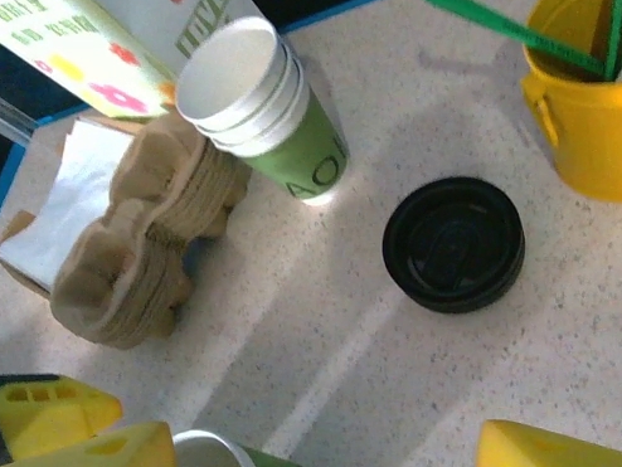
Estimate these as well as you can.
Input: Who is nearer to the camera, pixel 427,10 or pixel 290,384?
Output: Pixel 290,384
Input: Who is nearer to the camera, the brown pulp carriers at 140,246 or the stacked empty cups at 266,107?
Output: The stacked empty cups
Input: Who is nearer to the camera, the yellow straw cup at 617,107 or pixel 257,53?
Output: The yellow straw cup at 617,107
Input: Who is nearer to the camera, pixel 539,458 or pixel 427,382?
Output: Pixel 539,458
